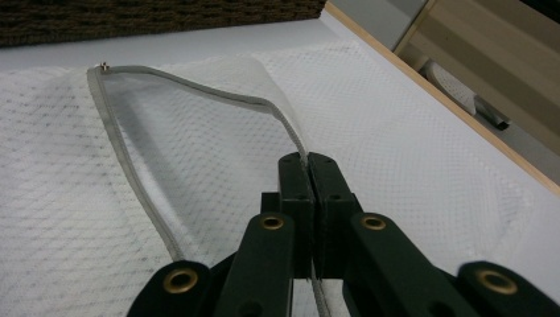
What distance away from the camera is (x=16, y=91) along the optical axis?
0.581ft

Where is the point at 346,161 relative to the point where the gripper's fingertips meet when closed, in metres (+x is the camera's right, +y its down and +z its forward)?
(0.047, -0.004, 0.124)

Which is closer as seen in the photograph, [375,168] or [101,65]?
[101,65]

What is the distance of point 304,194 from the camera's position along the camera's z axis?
8.2cm

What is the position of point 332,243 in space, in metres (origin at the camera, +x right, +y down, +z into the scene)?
(0.015, 0.024, 0.079)

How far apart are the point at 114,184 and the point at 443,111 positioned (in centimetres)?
35.4

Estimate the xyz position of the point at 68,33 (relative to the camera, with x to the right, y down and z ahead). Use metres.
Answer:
(-0.157, -0.093, 0.212)

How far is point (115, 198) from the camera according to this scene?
158mm

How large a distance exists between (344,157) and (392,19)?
1303 millimetres

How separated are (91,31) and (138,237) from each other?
17.3 centimetres

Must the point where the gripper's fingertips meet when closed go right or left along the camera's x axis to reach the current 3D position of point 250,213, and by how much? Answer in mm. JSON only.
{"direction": "left", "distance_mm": 27}

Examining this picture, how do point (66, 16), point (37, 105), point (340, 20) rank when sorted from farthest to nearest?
point (340, 20) → point (66, 16) → point (37, 105)

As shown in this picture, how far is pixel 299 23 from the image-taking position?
371mm

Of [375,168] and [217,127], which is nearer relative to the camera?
[217,127]

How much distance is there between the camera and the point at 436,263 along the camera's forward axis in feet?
0.662

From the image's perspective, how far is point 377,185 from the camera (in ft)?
0.758

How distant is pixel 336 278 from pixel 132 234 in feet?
0.378

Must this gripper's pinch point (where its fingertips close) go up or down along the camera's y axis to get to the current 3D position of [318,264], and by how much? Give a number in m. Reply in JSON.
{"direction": "down", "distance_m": 0.024}

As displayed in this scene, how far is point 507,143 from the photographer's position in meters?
1.651

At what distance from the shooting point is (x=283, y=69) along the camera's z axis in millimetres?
291

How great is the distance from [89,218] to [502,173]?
0.372 m

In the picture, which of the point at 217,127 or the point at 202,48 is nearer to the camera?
the point at 217,127

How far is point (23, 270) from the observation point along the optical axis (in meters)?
0.125

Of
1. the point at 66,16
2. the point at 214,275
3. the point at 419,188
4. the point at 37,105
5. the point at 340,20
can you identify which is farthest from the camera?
the point at 340,20

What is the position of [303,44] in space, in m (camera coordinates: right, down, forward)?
(0.028, -0.135, 0.339)

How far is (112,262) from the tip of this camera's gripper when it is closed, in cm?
10.3

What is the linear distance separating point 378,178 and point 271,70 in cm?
14.5
